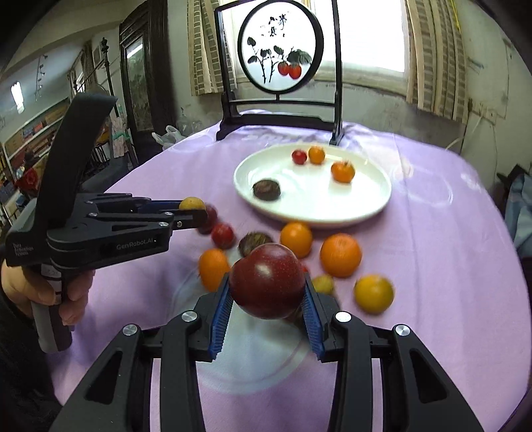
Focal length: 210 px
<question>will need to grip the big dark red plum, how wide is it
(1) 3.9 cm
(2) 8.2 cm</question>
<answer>1</answer>
